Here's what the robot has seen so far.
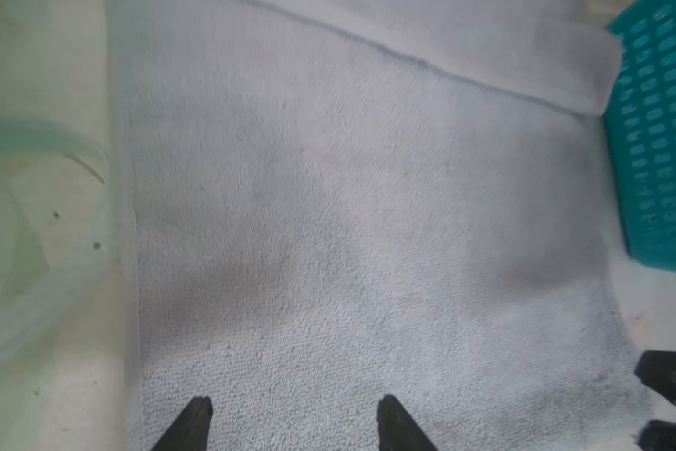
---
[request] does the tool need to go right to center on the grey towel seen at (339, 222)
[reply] Yes
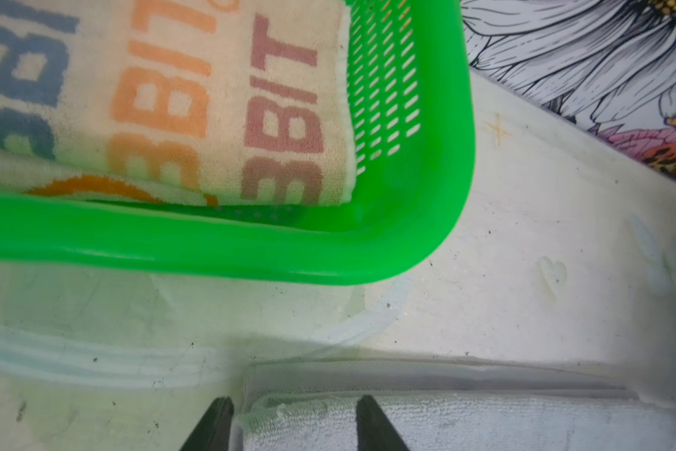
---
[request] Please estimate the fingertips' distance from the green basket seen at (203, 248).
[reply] About 57 millimetres
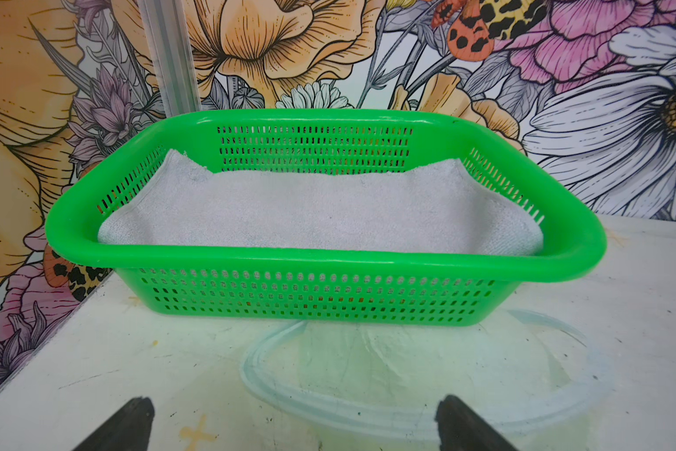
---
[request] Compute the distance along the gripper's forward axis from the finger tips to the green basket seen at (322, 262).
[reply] About 82 millimetres
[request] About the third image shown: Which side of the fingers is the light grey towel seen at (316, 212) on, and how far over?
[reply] Right by 26 millimetres
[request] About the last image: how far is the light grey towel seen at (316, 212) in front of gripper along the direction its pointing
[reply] About 226 millimetres
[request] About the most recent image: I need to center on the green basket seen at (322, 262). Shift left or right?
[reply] Right
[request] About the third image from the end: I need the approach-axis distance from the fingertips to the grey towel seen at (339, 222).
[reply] About 93 millimetres
